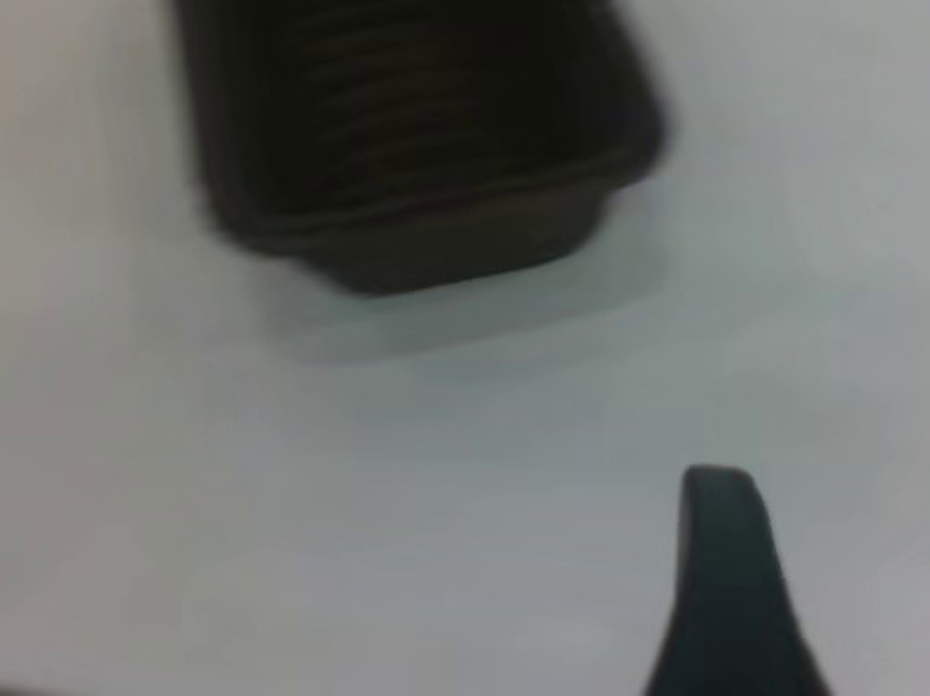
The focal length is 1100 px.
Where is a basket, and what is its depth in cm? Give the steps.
Pixel: (460, 235)
Endpoints: (184, 77), (616, 7)
Size in pixels = sqrt((616 - 184)^2 + (77 - 7)^2) = 438 px
True size ≈ 18.4 cm
Depth = focal length * true size / size in pixels = 1100 * 18.4 / 438 = 46.2 cm
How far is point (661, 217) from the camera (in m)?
0.554
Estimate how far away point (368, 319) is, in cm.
52.1
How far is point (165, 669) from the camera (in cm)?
43.5
